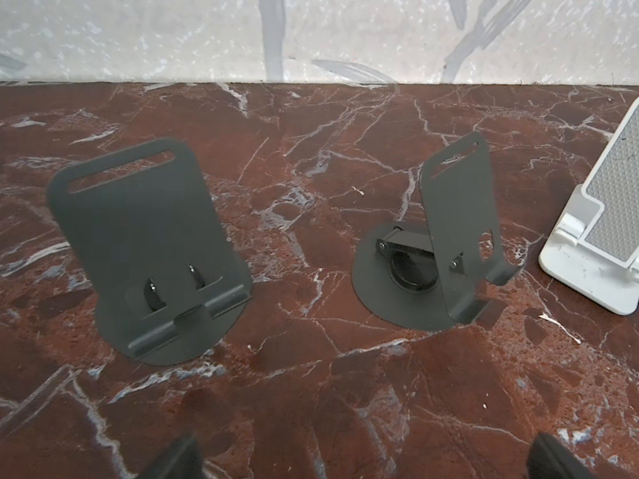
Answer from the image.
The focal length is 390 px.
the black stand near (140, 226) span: 0.109 m.
